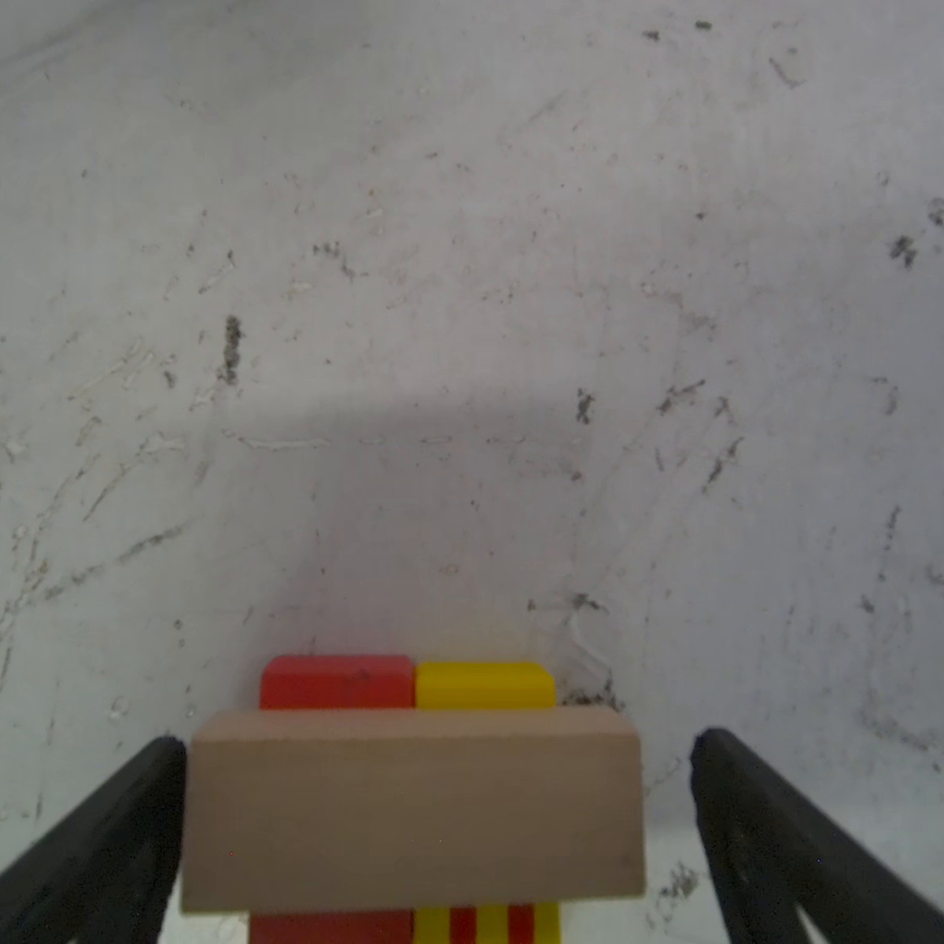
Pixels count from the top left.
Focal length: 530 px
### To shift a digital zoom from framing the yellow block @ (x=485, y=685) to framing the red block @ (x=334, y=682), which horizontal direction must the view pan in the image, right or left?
left

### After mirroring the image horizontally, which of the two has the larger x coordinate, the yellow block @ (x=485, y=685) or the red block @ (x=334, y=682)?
the red block

